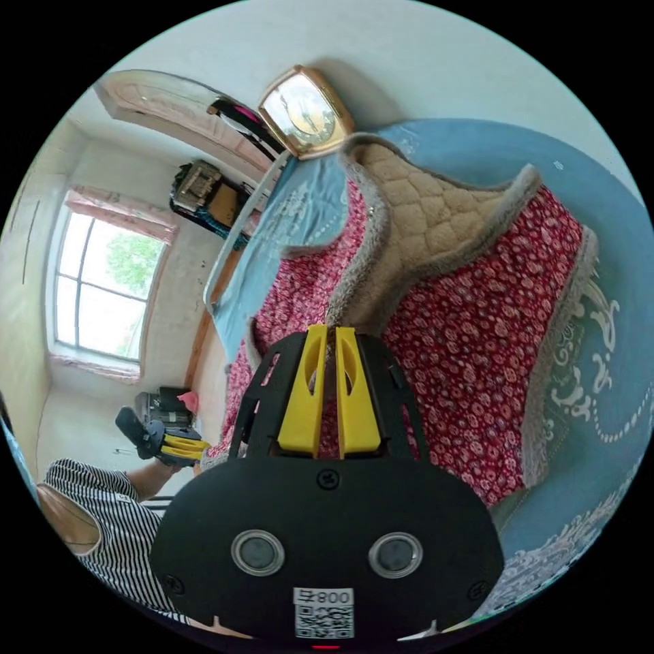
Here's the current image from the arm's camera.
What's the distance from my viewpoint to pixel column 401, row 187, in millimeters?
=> 290 mm
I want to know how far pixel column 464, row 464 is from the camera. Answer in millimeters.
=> 157 mm
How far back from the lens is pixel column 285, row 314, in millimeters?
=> 453 mm
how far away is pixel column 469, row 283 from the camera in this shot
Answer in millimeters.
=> 214 mm
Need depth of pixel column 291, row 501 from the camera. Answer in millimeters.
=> 39 mm
